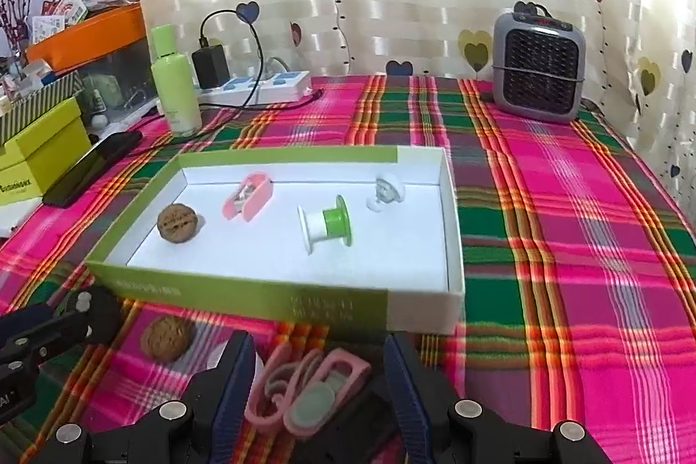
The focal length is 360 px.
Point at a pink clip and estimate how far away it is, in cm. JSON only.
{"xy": [255, 190], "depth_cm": 28.3}
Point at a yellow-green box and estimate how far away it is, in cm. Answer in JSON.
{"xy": [23, 169], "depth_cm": 37.4}
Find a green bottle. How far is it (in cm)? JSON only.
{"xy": [173, 68], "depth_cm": 38.4}
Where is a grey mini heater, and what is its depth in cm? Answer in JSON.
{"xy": [539, 52], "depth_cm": 31.1}
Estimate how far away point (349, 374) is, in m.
0.160
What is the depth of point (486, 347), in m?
0.173
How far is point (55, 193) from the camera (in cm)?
37.5
